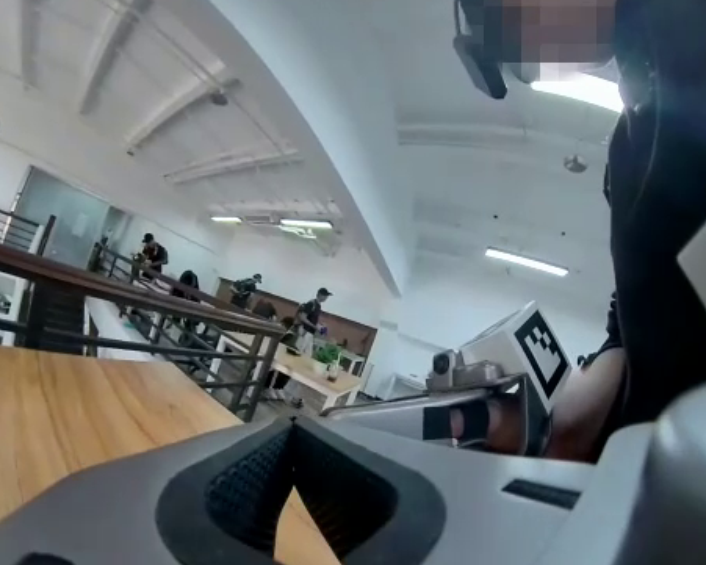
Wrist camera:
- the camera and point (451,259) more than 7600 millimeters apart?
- No
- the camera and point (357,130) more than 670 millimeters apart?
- Yes
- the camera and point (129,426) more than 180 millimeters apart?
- Yes
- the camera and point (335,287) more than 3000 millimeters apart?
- Yes
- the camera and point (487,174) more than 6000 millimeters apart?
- No
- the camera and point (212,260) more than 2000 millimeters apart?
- Yes
